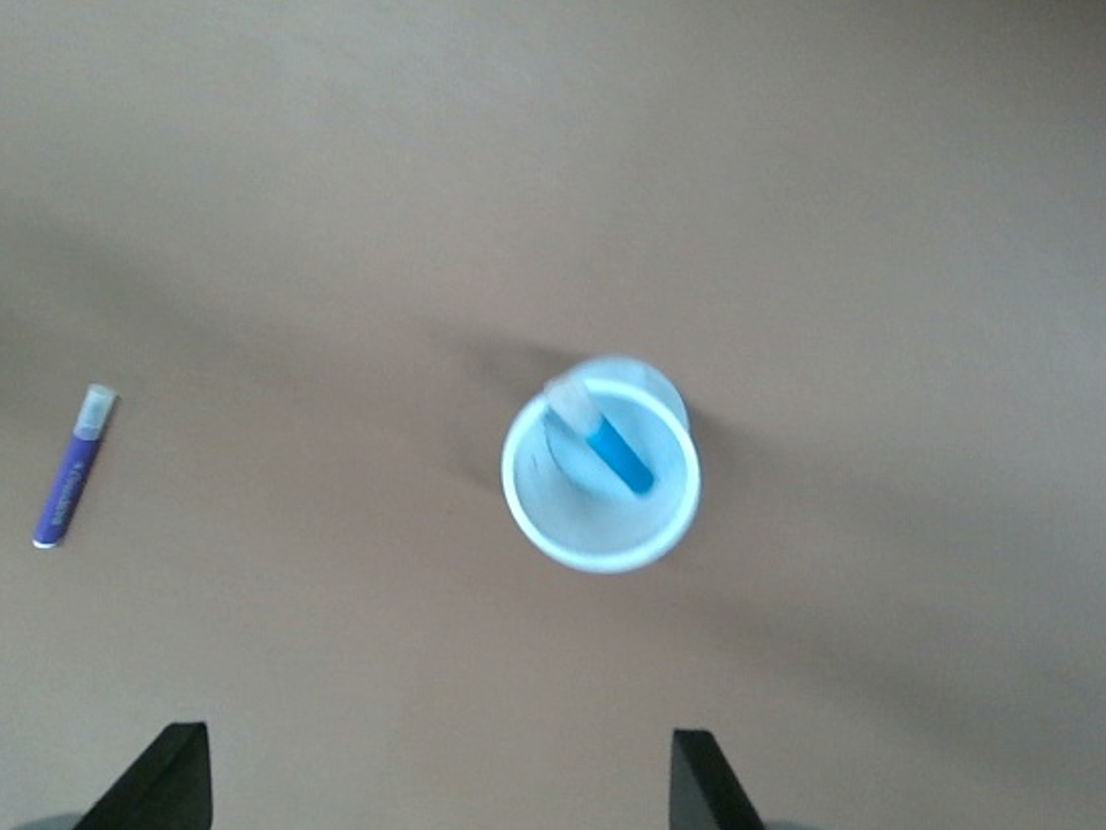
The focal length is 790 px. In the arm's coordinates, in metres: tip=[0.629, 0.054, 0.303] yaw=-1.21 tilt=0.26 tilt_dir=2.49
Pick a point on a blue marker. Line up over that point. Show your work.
Blue marker: pixel (569, 398)
Going straight down, the gripper lands at: (592, 434)
Error right in the picture: about 0.000 m
Error up in the picture: about 0.039 m
Picture right, in the arm's axes = (cos(yaw), sin(yaw)) = (cos(-1.21), sin(-1.21)) = (0.353, -0.936)
Picture up, in the arm's axes = (-sin(yaw), cos(yaw)) = (0.936, 0.353)
Move = error right * picture right + error up * picture up = 0.000 * (0.353, -0.936) + 0.039 * (0.936, 0.353) = (0.037, 0.014) m
Target = tip + move = (0.629, 0.054) + (0.037, 0.014) = (0.666, 0.068) m
Distance to move = sqrt(0.037^2 + 0.014^2) = 0.040 m
Lined up before moving (within 0.02 m)? 0.040 >= 0.02, so no
